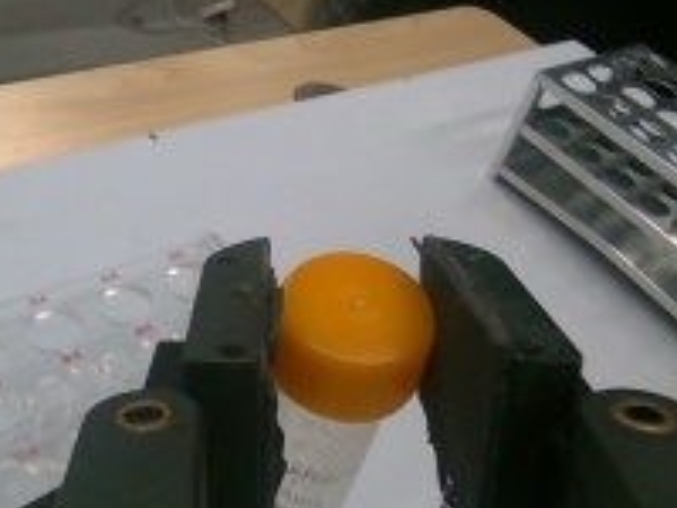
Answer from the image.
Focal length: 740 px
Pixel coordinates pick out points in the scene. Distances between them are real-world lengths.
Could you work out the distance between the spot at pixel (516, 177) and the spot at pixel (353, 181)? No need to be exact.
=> About 10 cm apart.
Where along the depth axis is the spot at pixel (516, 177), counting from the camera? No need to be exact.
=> 44 cm.
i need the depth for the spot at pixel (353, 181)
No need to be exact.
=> It's about 42 cm away.
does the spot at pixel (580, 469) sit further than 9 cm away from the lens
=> No.
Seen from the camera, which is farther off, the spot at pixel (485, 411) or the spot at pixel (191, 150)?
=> The spot at pixel (191, 150) is farther.
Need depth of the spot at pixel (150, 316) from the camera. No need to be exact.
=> About 22 cm.
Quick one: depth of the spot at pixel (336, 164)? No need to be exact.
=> 43 cm.
